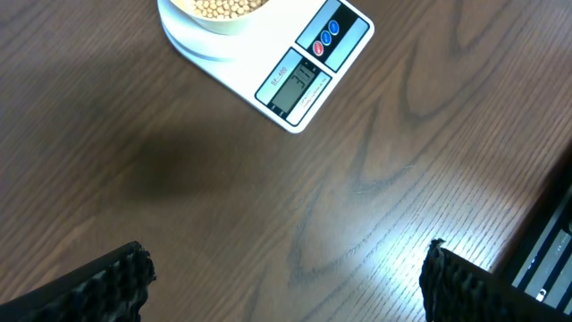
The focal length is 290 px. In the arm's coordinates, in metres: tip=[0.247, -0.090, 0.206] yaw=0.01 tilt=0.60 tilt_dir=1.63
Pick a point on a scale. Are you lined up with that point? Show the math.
Scale: pixel (281, 63)
Going straight down, the gripper lands at: (293, 221)
Offset right in the image ≈ -0.014 m
Offset up in the image ≈ 0.164 m
Image right, in the arm's axes = (cos(yaw), sin(yaw)) = (cos(0.01), sin(0.01)) = (1.000, 0.010)
Image up, in the arm's axes = (-sin(yaw), cos(yaw)) = (-0.010, 1.000)
Move = offset right × image right + offset up × image up = -0.014 × (1.000, 0.010) + 0.164 × (-0.010, 1.000) = (-0.016, 0.164) m
Target = tip + move = (0.247, -0.090) + (-0.016, 0.164) = (0.231, 0.074) m
Distance to move = √((-0.016)² + 0.164²) = 0.165 m
Lined up (within 0.02 m)? 0.165 ≥ 0.02, so no
